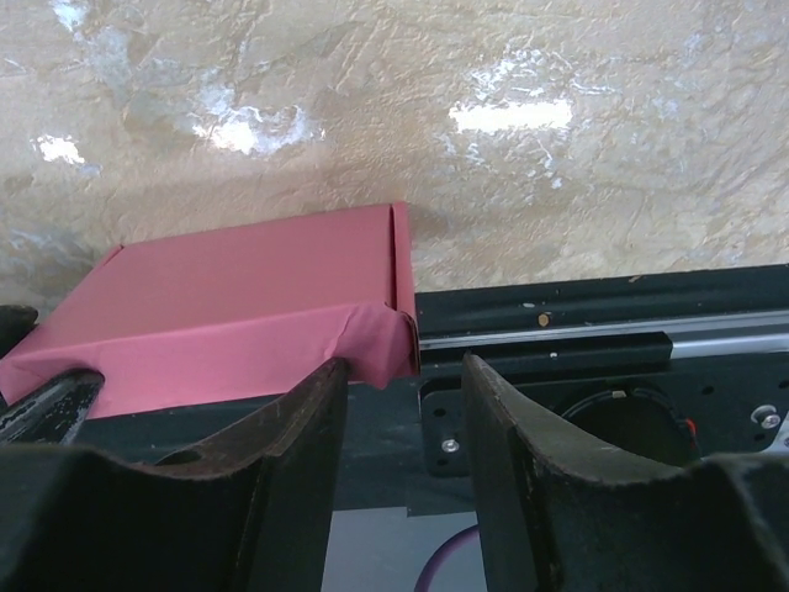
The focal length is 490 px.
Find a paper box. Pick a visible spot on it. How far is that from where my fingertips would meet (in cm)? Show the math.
Where the fingertips would meet: pixel (399, 362), depth ≈ 14.9 cm
Paper box: pixel (220, 315), depth ≈ 14.3 cm
Ahead = object depth − fingertip depth = 14.3 − 14.9 = -0.6 cm
Right of the fingertips ≈ -5.3 cm
Down from the fingertips ≈ -1.4 cm
Distance = √(ahead² + right² + down²) = √((-0.6)² + (-5.3)² + (-1.4)²) = 5.5 cm
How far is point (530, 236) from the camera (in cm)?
21.2
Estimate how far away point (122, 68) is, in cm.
17.0
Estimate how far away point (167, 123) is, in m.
0.181
